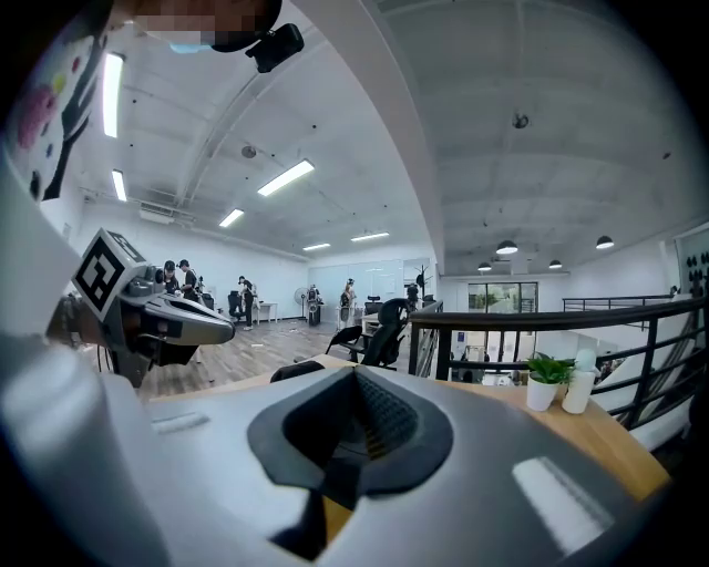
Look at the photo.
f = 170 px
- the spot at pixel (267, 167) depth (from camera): 2.880 meters
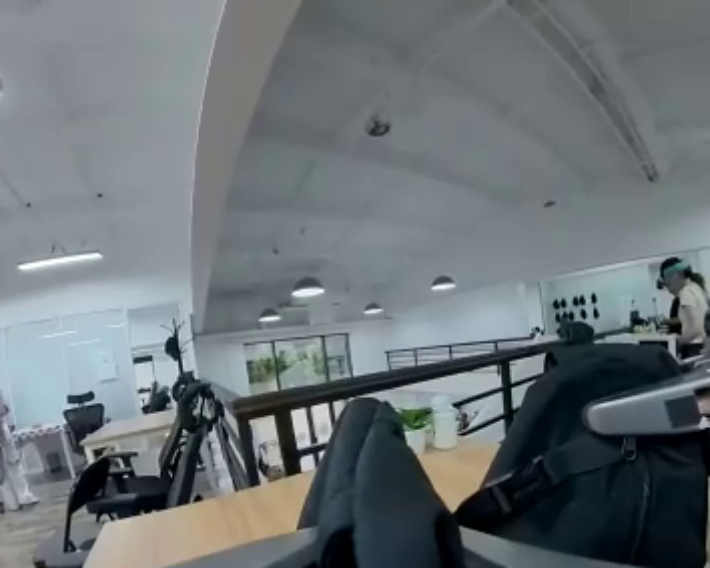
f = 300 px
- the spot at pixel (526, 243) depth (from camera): 6.292 meters
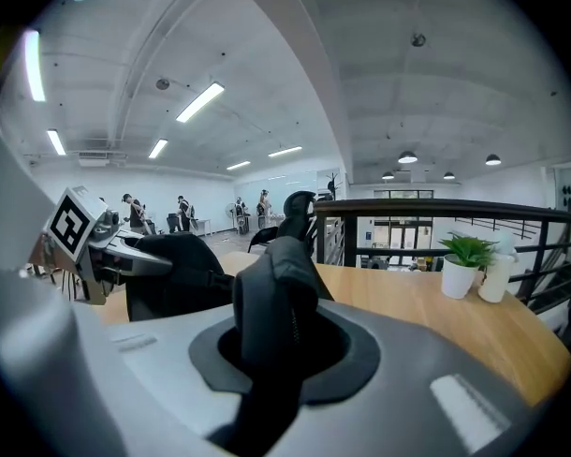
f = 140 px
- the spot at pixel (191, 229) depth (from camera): 4.479 meters
